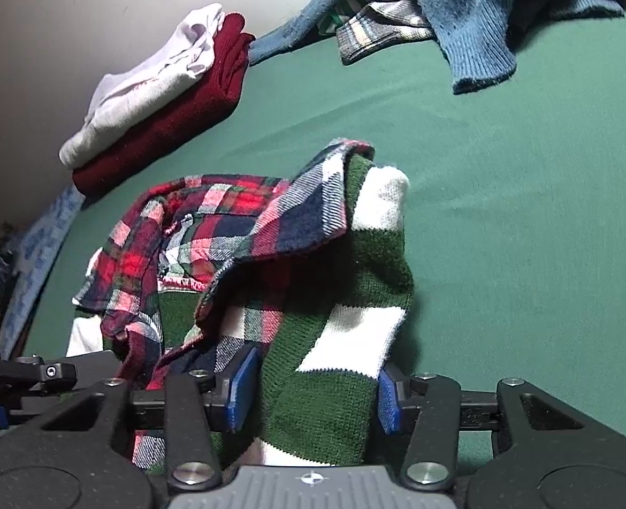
Estimate depth: point x=314, y=93. Answer in meters. Format: JSON
Answer: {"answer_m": 0.345}
Order point x=195, y=9 and point x=222, y=207 by distance to the camera: which is closest? Format: JSON
Answer: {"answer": "point x=222, y=207"}
What is the depth value of point x=552, y=270 (meters)? Format: JSON
Answer: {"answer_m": 0.154}
Checking: how far is point x=578, y=318 from my camera right now (meters)? Format: JSON
Answer: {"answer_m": 0.137}
